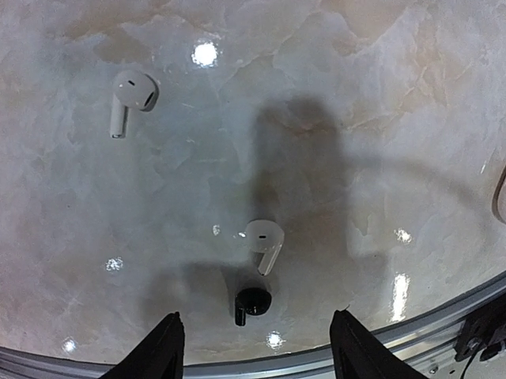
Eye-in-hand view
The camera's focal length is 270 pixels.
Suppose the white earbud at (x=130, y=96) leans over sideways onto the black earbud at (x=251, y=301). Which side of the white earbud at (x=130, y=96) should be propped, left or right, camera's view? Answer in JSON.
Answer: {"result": "right"}
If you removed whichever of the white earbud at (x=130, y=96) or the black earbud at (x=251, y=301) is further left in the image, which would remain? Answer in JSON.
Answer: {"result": "the black earbud"}
